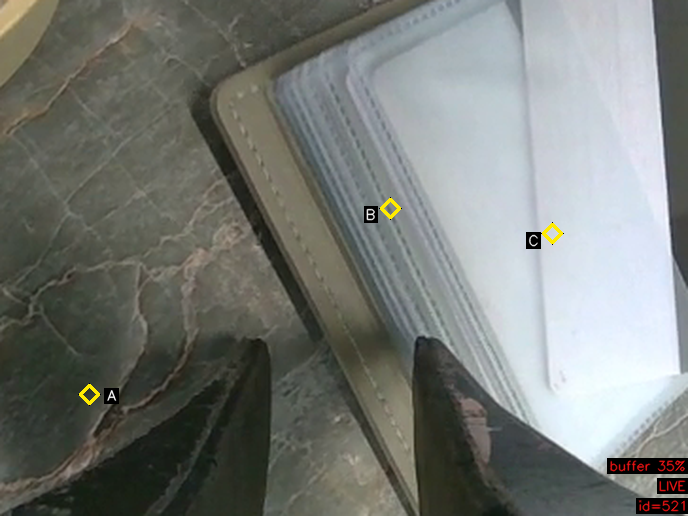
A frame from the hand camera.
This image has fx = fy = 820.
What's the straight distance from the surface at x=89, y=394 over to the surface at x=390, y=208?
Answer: around 63 mm
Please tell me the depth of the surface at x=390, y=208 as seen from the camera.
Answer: around 151 mm
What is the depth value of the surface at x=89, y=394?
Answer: around 142 mm
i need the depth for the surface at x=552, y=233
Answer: around 161 mm
